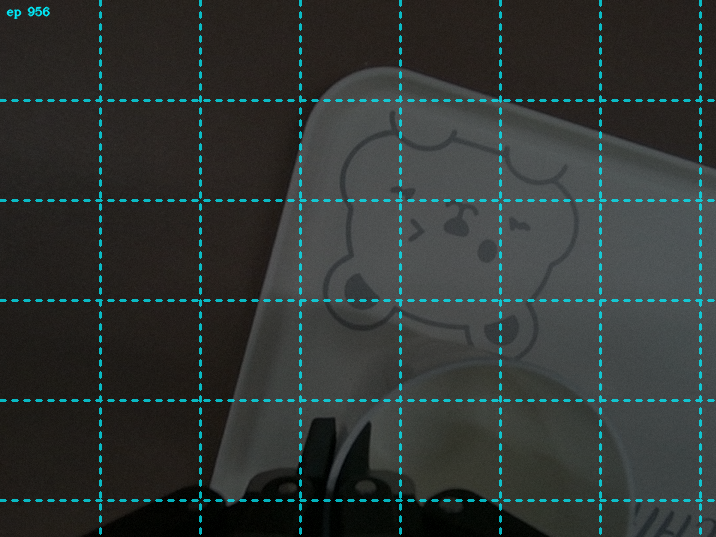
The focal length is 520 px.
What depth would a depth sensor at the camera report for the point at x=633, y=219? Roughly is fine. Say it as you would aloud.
twenty-two centimetres
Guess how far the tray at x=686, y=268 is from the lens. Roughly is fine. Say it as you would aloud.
twenty-two centimetres
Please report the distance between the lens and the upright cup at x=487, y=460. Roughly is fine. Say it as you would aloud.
nineteen centimetres
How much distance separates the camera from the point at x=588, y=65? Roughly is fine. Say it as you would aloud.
twenty-two centimetres
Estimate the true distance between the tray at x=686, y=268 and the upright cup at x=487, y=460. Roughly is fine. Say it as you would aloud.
twelve centimetres
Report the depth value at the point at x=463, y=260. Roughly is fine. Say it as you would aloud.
twenty-one centimetres
